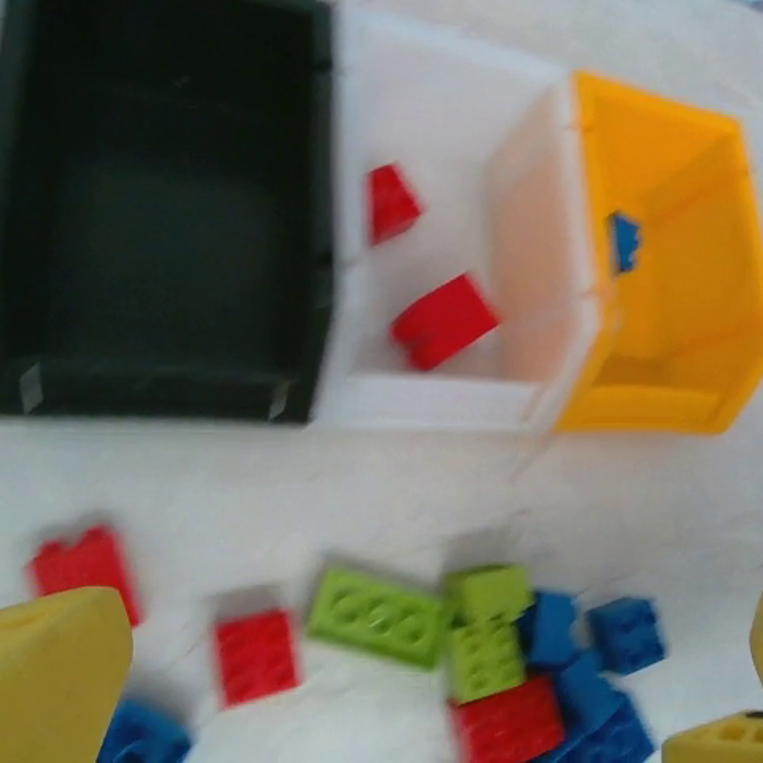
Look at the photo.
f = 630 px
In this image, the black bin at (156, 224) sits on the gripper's left.
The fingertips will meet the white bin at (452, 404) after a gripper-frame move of 8 mm right, 64 mm down and 189 mm forward.
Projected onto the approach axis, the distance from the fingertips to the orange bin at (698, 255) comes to 304 mm.
